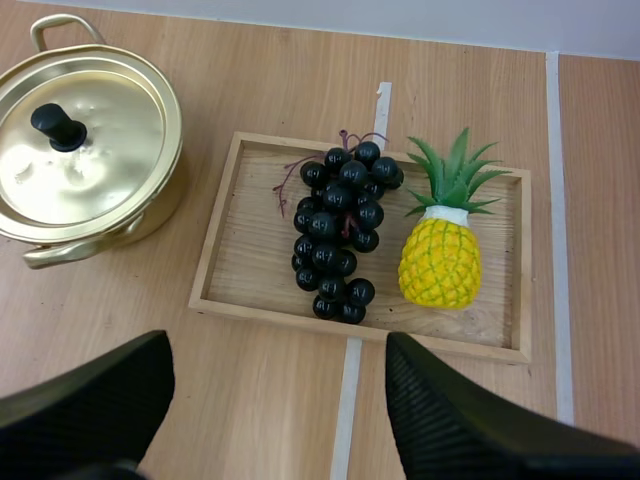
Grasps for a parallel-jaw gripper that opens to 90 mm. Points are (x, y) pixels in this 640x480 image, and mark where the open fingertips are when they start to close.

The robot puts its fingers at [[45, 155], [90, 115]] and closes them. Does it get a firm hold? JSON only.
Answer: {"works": true}

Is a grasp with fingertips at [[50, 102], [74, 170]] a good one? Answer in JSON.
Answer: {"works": true}

